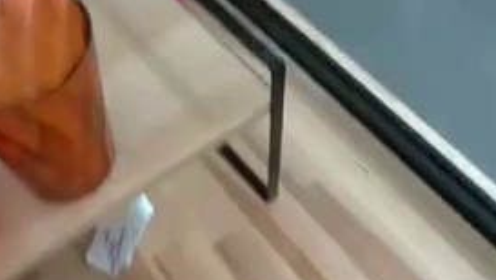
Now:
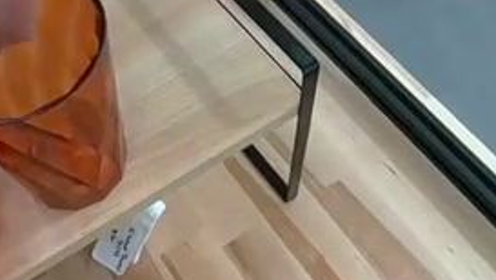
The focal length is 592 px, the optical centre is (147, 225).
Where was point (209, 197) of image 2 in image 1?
[195, 200]
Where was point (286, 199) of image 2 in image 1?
[267, 199]
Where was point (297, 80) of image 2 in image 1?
[266, 80]
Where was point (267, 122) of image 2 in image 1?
[242, 120]
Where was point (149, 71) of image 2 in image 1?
[134, 80]
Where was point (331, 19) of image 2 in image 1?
[304, 35]
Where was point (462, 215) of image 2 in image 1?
[432, 209]
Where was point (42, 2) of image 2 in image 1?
[35, 13]
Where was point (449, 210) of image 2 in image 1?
[420, 204]
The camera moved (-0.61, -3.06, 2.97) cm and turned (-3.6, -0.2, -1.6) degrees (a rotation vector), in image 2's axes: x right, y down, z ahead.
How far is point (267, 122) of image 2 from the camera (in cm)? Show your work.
Match in image 1: (242, 120)
Lens distortion: small
Corrected for the turn = (242, 120) rotated by (3.6, 0.2, 1.6) degrees = (249, 84)
Disparity in y = 84 − 122 = -38 px
Pixels from centre = 84 − 225 = -141 px
Depth = (focal length × move down − pixels from centre × move ahead) ÷ disparity = (592 × (-3.06) − (-141) × 2.97) ÷ (-38) = (-1811.52 − (-418.77)) ÷ (-38) = -1392.75 ÷ (-38) = 36.7 cm
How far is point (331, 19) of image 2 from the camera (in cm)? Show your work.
Match in image 1: (304, 35)
Lens distortion: small
Corrected for the turn = (304, 35) rotated by (3.6, 0.2, 1.6) degrees = (316, -2)
Disparity in y = -2 − 19 = -21 px
Pixels from centre = -2 − 225 = -227 px
Depth = (focal length × move down − pixels from centre × move ahead) ÷ disparity = (592 × (-3.06) − (-227) × 2.97) ÷ (-21) = (-1811.52 − (-674.19)) ÷ (-21) = -1137.33 ÷ (-21) = 54.2 cm
